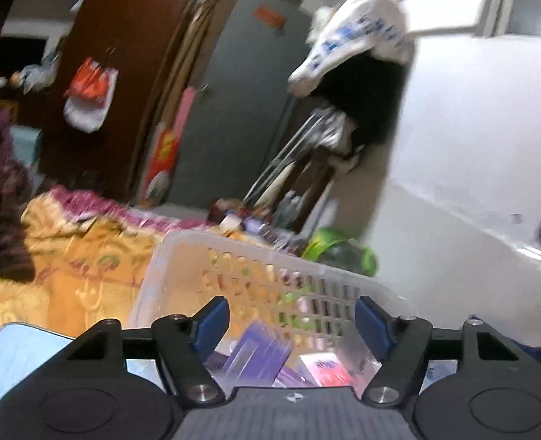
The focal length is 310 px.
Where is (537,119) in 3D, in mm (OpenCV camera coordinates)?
(751, -303, 584)

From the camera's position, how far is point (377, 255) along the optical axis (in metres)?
1.14

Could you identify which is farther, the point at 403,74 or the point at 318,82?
the point at 403,74

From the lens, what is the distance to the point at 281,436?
0.153ft

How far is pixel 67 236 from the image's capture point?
813 millimetres

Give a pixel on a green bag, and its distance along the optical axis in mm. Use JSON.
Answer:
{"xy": [341, 250], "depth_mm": 867}

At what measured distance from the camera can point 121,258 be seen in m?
0.80

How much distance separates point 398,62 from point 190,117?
1733mm

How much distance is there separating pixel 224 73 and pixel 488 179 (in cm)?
215.4

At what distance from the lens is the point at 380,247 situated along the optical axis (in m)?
1.14

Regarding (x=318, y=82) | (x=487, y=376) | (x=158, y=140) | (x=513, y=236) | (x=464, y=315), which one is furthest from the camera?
(x=158, y=140)

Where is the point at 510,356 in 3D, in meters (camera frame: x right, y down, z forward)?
(0.068, 0.039, 0.060)

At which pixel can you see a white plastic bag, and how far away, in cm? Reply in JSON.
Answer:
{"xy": [358, 36], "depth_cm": 95.3}

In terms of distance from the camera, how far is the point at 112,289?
659 mm

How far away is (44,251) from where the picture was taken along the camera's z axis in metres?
0.70

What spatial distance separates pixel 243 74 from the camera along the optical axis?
2340mm

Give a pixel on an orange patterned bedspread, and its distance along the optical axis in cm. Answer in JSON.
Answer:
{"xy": [79, 266], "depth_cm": 68.7}

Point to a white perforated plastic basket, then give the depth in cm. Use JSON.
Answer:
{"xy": [251, 266], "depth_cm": 32.7}

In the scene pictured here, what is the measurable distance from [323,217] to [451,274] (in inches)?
33.08

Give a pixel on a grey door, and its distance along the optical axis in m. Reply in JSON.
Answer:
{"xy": [231, 98], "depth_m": 2.397}

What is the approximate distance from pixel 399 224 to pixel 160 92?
202.8 centimetres

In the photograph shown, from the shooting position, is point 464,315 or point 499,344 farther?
point 464,315
